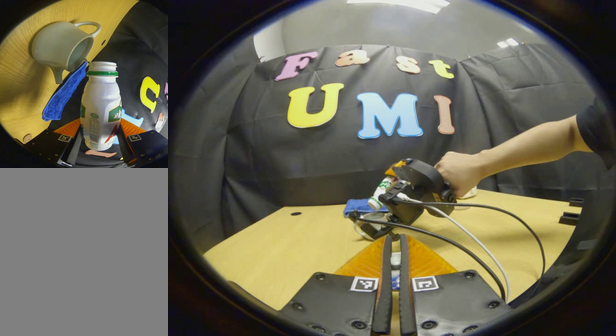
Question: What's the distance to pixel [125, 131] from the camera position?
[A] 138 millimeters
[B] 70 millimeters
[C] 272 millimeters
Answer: [B] 70 millimeters

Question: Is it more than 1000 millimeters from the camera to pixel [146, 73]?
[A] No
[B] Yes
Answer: [A] No

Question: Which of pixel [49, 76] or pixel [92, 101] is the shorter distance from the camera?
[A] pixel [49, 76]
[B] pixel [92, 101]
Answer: [B] pixel [92, 101]

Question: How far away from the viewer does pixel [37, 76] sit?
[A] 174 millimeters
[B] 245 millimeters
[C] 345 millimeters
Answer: [A] 174 millimeters

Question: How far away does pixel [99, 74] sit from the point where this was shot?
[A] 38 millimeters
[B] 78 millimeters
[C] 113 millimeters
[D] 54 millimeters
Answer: [B] 78 millimeters

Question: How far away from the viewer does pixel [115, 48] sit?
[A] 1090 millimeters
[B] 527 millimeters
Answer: [B] 527 millimeters

